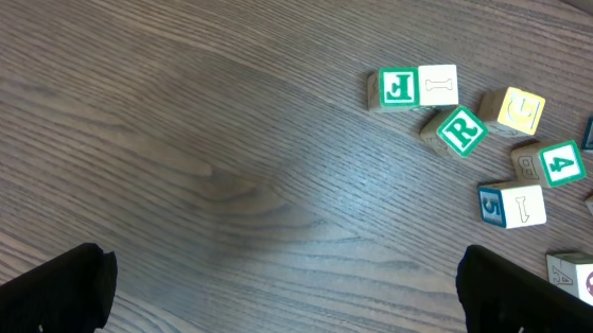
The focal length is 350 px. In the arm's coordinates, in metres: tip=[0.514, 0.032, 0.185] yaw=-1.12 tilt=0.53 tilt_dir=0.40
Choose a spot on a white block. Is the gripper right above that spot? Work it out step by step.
White block: at (511, 199)
Where the gripper would land: (264, 200)
Offset right in the picture ≈ 0.184 m
Offset up in the picture ≈ 0.005 m
Picture right, in the arm's axes = (cos(yaw), sin(yaw)) = (cos(-1.12), sin(-1.12)) = (0.436, -0.900)
Picture up, in the arm's axes = (-sin(yaw), cos(yaw)) = (0.900, 0.436)
Move = offset right * picture right + offset up * picture up = 0.184 * (0.436, -0.900) + 0.005 * (0.900, 0.436) = (0.085, -0.163) m
Goal = tip + move = (0.514, 0.032) + (0.085, -0.163) = (0.599, -0.131) m
Length of the move = sqrt(0.085^2 + (-0.163)^2) = 0.184 m
Lined up (within 0.02 m)? 0.184 >= 0.02, so no
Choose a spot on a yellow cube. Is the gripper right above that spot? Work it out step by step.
Yellow cube: at (511, 108)
Where the gripper would land: (264, 200)
Offset right in the picture ≈ 0.185 m
Offset up in the picture ≈ 0.074 m
Picture right, in the arm's axes = (cos(yaw), sin(yaw)) = (cos(-1.12), sin(-1.12)) = (0.436, -0.900)
Picture up, in the arm's axes = (-sin(yaw), cos(yaw)) = (0.900, 0.436)
Move = offset right * picture right + offset up * picture up = 0.185 * (0.436, -0.900) + 0.074 * (0.900, 0.436) = (0.147, -0.134) m
Goal = tip + move = (0.514, 0.032) + (0.147, -0.134) = (0.661, -0.102) m
Length of the move = sqrt(0.147^2 + (-0.134)^2) = 0.199 m
Lined up (within 0.02 m)? 0.199 >= 0.02, so no
